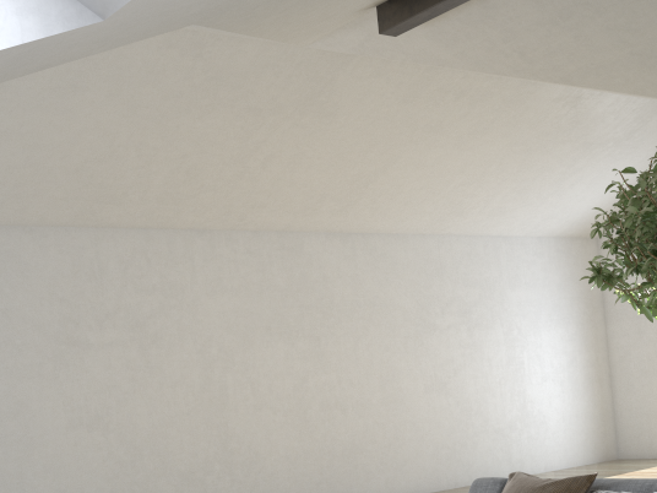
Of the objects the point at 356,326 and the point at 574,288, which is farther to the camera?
the point at 574,288

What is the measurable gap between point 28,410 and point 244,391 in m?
2.08

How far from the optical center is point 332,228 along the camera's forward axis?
11.0 m

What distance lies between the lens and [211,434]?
9.88 metres

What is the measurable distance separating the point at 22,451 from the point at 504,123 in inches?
203

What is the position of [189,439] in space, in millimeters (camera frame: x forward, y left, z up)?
(9736, 1258, -1737)

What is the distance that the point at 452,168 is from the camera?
10695 mm

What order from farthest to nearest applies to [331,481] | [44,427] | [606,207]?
1. [606,207]
2. [331,481]
3. [44,427]

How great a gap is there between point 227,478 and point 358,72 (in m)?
3.84

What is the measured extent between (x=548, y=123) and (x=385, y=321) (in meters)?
2.59

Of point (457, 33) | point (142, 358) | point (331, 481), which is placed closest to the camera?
point (457, 33)

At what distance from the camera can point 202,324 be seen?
10034 mm

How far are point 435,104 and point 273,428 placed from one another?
3351 mm

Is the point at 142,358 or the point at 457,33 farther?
the point at 142,358

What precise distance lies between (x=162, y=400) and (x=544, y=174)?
4663 mm

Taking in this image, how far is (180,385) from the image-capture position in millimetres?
9784

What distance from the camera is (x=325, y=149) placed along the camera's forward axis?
9620mm

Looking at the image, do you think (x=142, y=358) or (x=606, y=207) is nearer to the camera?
(x=142, y=358)

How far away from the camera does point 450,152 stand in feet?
34.1

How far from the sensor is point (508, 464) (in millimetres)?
12056

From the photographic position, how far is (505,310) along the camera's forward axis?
12.4 meters

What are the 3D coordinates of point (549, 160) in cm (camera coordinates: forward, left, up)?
(1120, -225, 87)

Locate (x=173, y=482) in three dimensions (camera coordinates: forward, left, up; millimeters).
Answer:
(9567, 1386, -2095)
